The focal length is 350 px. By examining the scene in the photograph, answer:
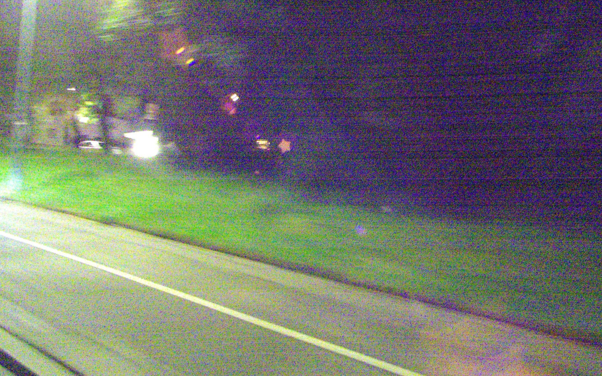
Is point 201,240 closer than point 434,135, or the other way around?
point 201,240

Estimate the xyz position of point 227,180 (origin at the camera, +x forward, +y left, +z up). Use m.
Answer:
(9.86, 2.05, 0.20)

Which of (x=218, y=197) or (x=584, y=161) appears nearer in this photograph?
(x=218, y=197)

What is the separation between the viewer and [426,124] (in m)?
8.72

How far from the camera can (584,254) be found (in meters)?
5.11

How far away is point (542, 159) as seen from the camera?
12607 mm

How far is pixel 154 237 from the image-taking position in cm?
681

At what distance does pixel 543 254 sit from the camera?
513 cm

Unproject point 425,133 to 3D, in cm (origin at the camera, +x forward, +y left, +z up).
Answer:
(904, -322, 136)

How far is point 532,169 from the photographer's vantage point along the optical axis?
13.3 m

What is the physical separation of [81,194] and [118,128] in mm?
56176

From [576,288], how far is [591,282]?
24 centimetres

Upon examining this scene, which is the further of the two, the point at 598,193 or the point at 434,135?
the point at 598,193

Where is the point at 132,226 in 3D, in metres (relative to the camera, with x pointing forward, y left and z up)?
(7.12, 3.39, -0.75)

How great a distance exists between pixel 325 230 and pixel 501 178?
9.61m

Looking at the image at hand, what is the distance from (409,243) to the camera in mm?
5910

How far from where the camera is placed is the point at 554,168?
1263 centimetres

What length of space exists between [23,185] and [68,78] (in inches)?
385

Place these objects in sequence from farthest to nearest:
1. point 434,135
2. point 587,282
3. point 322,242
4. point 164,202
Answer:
point 434,135, point 164,202, point 322,242, point 587,282

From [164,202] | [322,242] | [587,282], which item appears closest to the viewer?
[587,282]

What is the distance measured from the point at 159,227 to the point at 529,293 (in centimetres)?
626

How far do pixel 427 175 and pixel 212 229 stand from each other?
9992 millimetres

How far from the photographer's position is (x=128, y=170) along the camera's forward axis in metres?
12.2
